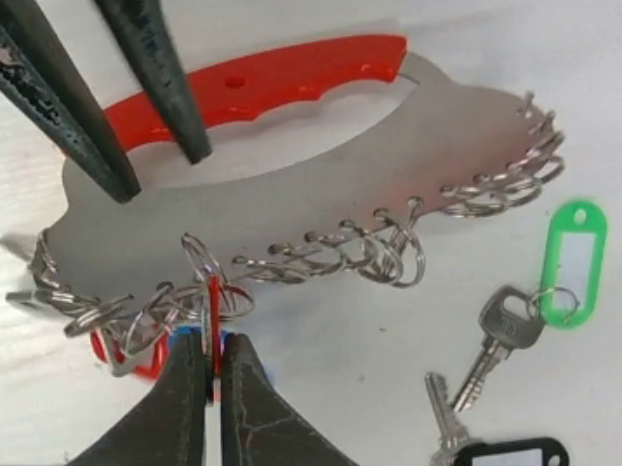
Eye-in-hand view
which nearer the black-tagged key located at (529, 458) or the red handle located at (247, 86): the red handle
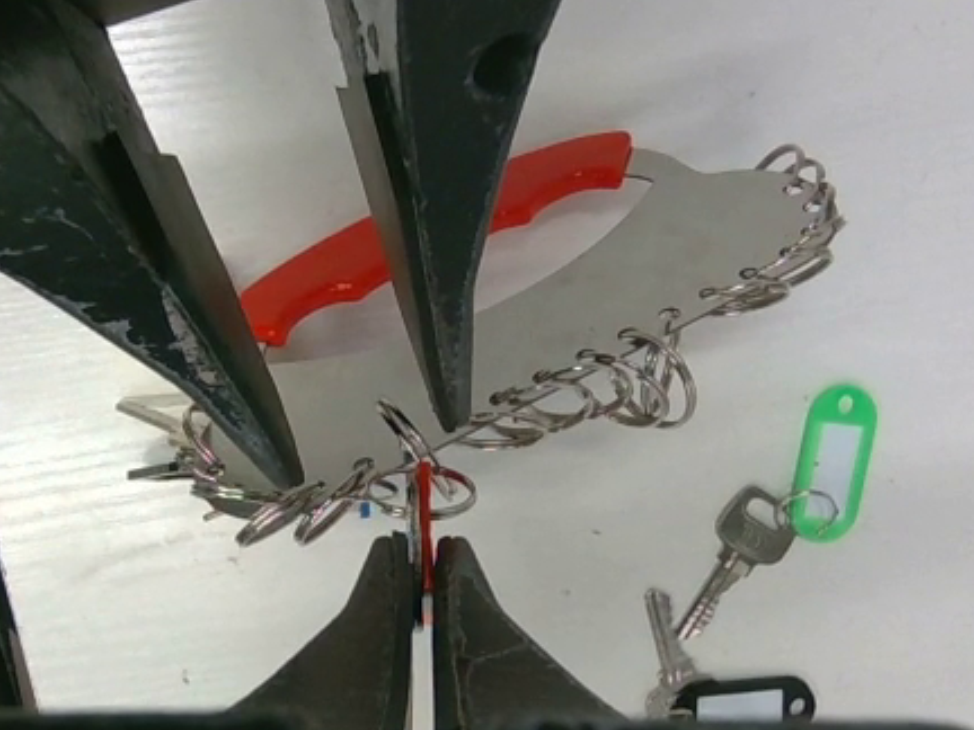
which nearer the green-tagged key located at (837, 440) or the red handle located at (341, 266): the red handle
